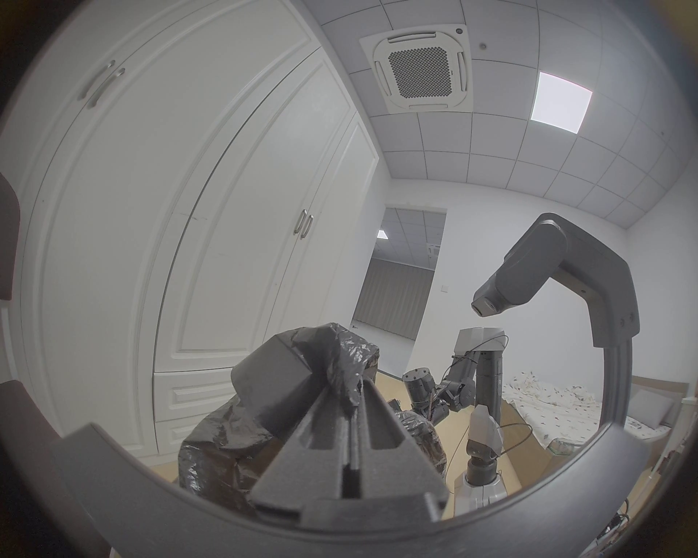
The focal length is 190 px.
distance between the surface at [465, 227] and the surface at [418, 254] = 9.3 feet
the surface at [464, 152] ↔ the surface at [401, 235] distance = 10.0 feet
the surface at [346, 165] distance from the surface at [236, 182] = 2.0 feet
